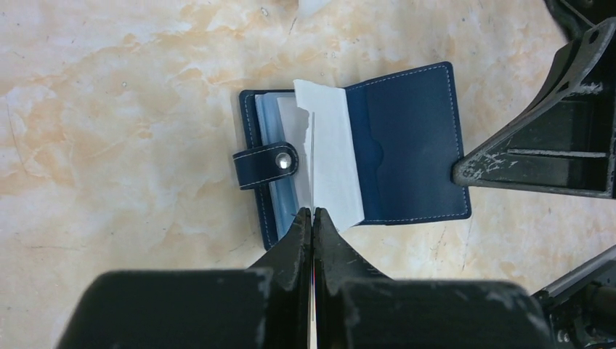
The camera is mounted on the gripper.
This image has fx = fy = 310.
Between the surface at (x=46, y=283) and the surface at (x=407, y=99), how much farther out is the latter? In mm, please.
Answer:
Roughly 54 millimeters farther from the camera.
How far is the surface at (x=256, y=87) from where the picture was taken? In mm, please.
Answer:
I'd estimate 209 millimeters.
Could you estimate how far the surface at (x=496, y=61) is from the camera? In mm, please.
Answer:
Somewhere near 337 millimeters.
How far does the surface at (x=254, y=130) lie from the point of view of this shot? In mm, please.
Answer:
186 millimeters, roughly.
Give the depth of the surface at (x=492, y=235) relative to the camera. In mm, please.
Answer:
It's about 324 millimeters away.
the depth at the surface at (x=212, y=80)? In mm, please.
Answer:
Maybe 195 millimeters.
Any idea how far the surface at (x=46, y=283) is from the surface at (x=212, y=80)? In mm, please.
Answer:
That's roughly 139 millimeters.
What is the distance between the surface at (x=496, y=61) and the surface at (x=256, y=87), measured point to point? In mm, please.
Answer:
Roughly 277 millimeters in a straight line.
